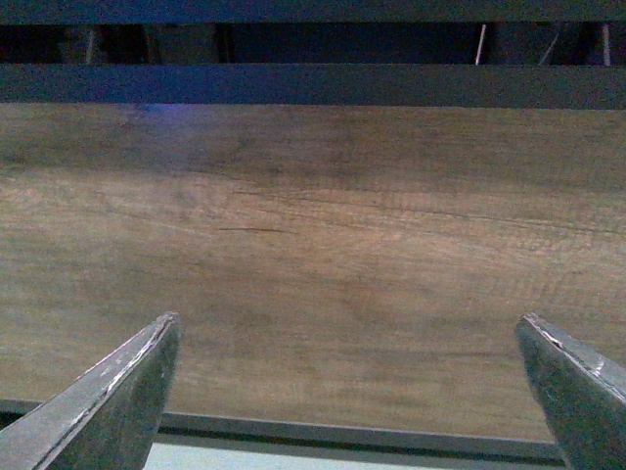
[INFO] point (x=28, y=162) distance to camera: 35.7 cm.
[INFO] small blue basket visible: False.
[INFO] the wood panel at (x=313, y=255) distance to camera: 37.7 cm.
